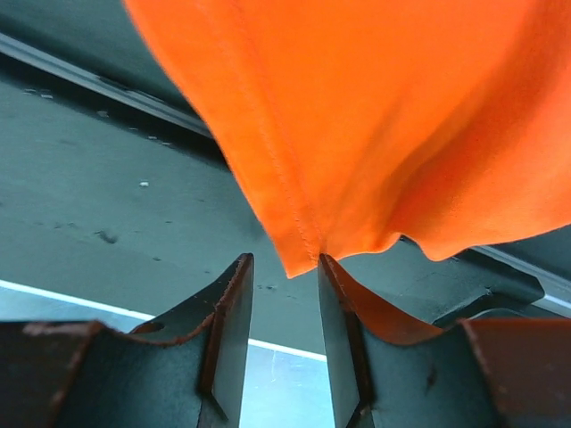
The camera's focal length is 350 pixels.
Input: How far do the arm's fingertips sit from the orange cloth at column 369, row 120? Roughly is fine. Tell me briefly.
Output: Straight-line range from the fingertips to the orange cloth: 7cm.
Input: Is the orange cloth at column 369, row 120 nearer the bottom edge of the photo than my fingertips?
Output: No.
